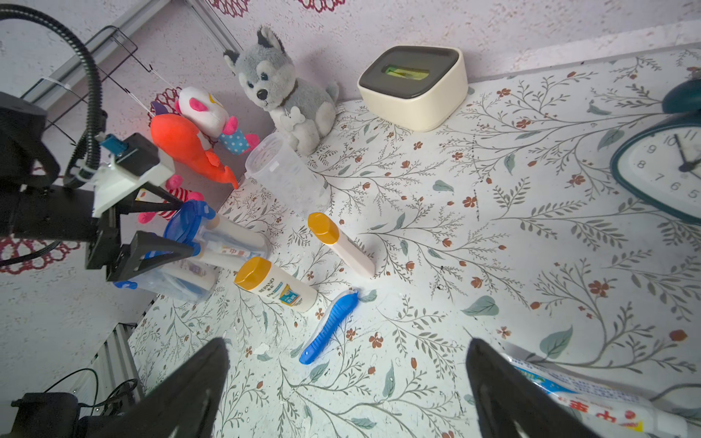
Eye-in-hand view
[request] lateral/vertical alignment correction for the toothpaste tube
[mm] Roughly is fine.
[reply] 183mm right; 114mm down.
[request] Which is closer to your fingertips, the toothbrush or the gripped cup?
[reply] The toothbrush.
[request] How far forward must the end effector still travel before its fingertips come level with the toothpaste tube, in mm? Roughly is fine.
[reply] 43mm.
